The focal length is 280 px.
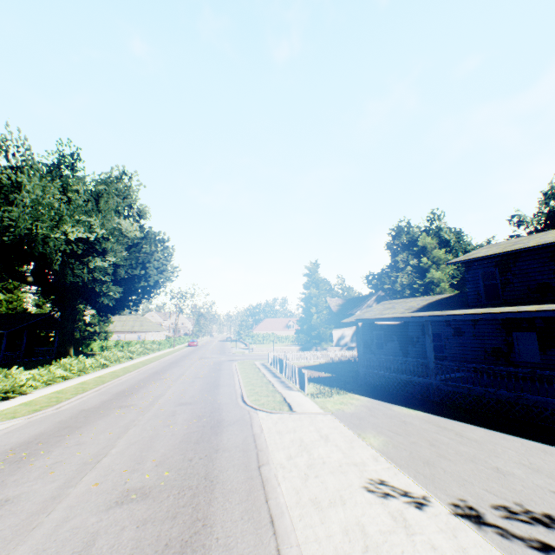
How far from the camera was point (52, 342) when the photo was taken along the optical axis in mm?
46969

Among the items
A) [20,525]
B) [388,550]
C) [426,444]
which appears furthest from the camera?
[426,444]

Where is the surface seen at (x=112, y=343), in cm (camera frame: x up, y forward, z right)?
(-1156, 4834, -2878)

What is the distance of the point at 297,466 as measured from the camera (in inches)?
289

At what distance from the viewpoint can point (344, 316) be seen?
5891 cm

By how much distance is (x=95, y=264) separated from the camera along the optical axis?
24.1 meters

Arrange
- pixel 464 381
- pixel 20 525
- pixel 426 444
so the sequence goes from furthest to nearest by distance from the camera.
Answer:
pixel 464 381 → pixel 426 444 → pixel 20 525

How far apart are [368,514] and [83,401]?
14.9 m

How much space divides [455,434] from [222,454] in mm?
8112

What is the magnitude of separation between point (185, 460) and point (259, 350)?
38442 millimetres

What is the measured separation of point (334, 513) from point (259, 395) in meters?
10.1

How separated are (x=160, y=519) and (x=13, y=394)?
15395mm

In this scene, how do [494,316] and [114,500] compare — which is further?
[494,316]

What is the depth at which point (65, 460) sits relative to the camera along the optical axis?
779 centimetres

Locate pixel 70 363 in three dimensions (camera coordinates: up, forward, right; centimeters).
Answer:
(-652, 2098, -1564)

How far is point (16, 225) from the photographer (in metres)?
19.2

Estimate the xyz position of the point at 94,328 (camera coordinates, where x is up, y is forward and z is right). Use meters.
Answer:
(-9.07, 49.62, -32.64)

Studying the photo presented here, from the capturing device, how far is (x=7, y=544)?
4.77m

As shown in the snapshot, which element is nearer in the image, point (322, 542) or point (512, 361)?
point (322, 542)

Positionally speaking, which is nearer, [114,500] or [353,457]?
[114,500]

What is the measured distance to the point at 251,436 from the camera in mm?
9531

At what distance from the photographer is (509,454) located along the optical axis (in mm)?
8188

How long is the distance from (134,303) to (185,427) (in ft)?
97.3
